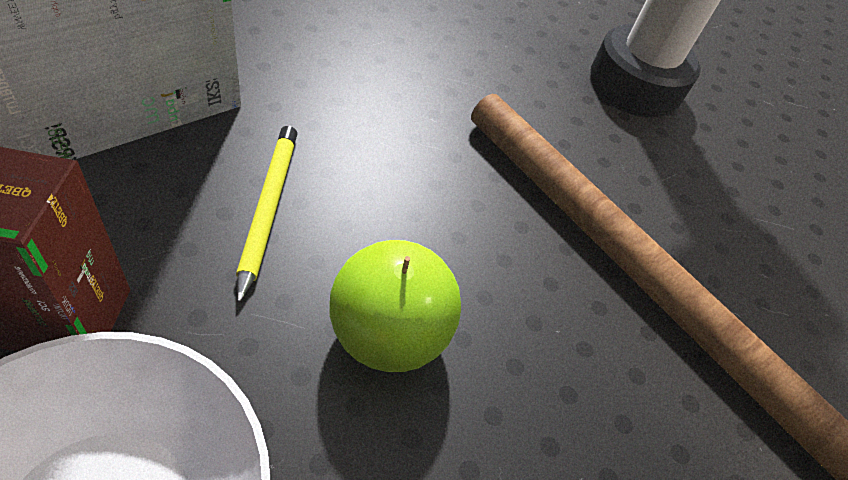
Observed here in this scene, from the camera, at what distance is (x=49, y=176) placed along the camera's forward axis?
0.217 metres

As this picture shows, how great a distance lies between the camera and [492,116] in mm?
394

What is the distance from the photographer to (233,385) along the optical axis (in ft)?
0.788

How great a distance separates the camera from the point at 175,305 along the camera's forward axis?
0.973 feet

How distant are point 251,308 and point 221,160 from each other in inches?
4.19

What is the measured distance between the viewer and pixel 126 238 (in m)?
0.315

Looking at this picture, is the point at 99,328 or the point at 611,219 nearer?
the point at 99,328

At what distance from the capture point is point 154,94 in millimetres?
342

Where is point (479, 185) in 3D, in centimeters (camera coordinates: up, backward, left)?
(3.5, -38.3, -3.6)

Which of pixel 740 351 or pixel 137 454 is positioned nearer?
pixel 137 454

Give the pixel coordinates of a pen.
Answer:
(265, 211)

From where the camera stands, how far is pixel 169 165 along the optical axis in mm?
350

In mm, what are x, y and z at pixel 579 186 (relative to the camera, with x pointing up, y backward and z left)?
(33, -362, -95)

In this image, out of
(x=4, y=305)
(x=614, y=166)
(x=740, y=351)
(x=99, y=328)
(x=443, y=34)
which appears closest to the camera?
(x=4, y=305)

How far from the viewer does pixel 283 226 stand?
1.107 ft

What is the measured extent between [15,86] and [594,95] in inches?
14.90

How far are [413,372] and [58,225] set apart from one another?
0.168 metres

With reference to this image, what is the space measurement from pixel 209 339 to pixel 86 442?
0.066 metres
